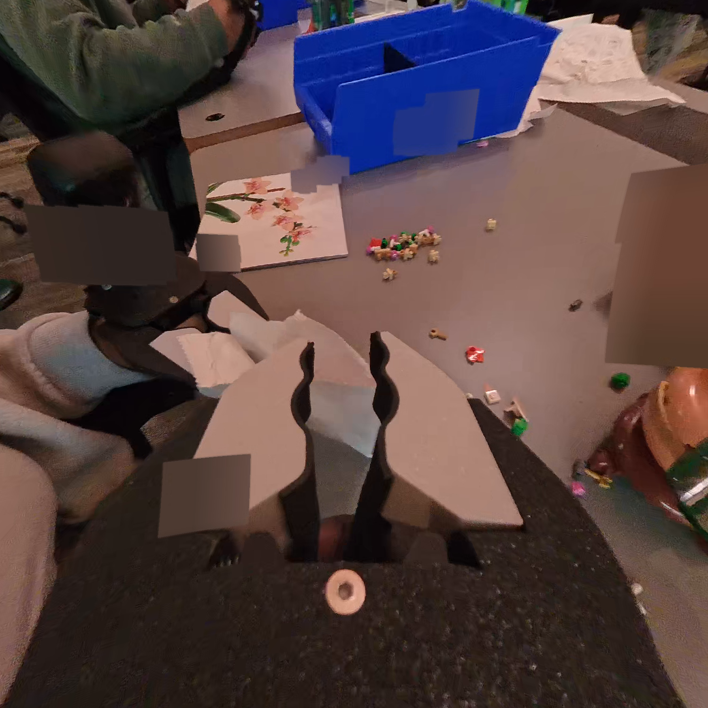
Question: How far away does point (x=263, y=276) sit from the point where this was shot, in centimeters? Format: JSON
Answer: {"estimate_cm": 34.5}

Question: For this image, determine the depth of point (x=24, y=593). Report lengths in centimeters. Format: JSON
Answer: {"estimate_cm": 16.3}

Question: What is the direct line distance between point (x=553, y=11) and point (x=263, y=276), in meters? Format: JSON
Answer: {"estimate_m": 2.547}

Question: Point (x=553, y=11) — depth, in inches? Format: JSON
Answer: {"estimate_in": 71.9}

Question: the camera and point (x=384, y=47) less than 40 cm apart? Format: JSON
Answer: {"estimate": false}

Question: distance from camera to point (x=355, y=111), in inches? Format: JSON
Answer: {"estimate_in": 15.4}

